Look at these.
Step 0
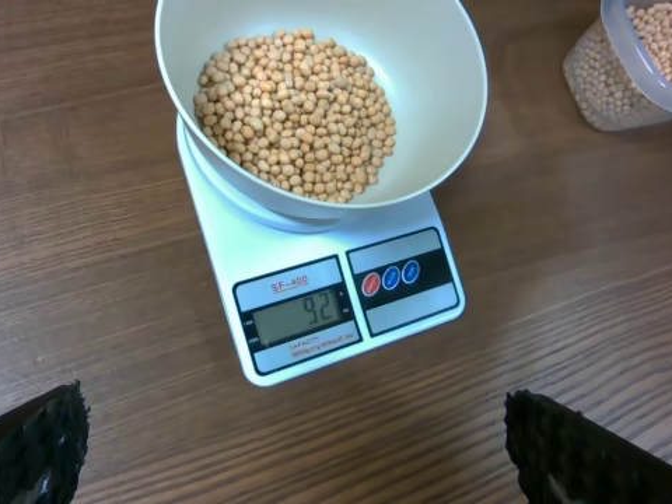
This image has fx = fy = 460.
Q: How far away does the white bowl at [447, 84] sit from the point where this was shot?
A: The range from the camera to the white bowl at [447, 84] is 26.5cm.
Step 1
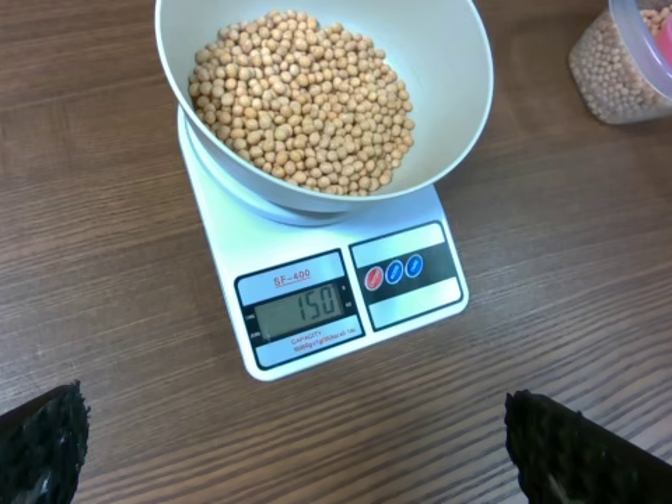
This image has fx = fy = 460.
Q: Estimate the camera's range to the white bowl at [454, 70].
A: The image puts the white bowl at [454, 70] at a depth of 26.0cm.
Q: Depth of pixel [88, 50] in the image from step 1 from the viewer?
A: By my estimate, pixel [88, 50] in the image from step 1 is 28.5cm from the camera.
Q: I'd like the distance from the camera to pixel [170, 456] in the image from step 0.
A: Measured from the camera, pixel [170, 456] in the image from step 0 is 24.4cm away.
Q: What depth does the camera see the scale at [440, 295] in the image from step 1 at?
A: The scene depth at the scale at [440, 295] in the image from step 1 is 29.5cm.
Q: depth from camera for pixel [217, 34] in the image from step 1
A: Pixel [217, 34] in the image from step 1 appears at a camera distance of 25.7cm.
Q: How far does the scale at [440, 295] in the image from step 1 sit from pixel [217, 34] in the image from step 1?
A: The scale at [440, 295] in the image from step 1 lies at a distance from pixel [217, 34] in the image from step 1 of about 20.8cm.
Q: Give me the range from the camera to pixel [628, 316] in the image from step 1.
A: Along the camera's viewing axis, pixel [628, 316] in the image from step 1 is 35.4cm out.
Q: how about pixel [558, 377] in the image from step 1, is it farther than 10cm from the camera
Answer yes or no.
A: yes
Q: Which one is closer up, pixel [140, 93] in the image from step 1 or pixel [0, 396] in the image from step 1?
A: From the camera's viewpoint, the closer of pixel [140, 93] in the image from step 1 and pixel [0, 396] in the image from step 1 is pixel [0, 396] in the image from step 1.
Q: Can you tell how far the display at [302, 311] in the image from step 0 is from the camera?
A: The estimated depth of the display at [302, 311] in the image from step 0 from the camera is 26.8cm.
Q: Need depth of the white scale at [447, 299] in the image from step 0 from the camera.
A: Along the camera's viewing axis, the white scale at [447, 299] in the image from step 0 is 30.0cm out.
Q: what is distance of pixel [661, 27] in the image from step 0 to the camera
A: In camera coordinates, pixel [661, 27] in the image from step 0 has a depth of 39.4cm.
